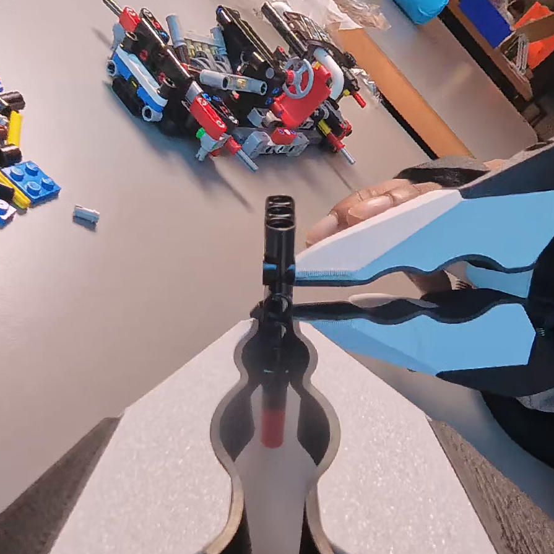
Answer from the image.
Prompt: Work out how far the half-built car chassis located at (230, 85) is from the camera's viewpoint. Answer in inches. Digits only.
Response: 12.2

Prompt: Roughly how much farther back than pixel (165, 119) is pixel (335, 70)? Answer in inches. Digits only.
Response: 3.1

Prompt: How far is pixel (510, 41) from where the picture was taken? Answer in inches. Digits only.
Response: 112.5

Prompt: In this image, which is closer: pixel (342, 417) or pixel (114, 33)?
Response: pixel (342, 417)

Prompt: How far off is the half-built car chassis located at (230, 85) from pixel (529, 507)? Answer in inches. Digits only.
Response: 11.2

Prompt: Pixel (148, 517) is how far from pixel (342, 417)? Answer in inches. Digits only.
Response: 1.6

